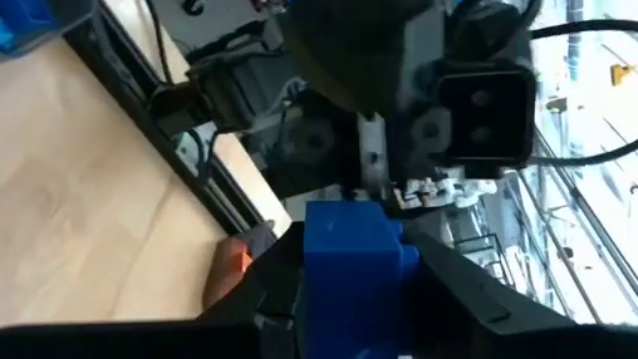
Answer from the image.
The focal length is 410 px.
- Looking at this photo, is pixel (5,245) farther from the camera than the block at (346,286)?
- Yep
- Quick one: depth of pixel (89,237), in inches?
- Approximately 14.9 inches.
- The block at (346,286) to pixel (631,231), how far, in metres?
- About 5.031 metres.
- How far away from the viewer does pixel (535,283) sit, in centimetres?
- That's 481.3 centimetres.
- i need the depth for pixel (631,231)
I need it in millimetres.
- Maybe 4018 millimetres.
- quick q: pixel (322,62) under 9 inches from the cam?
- Yep
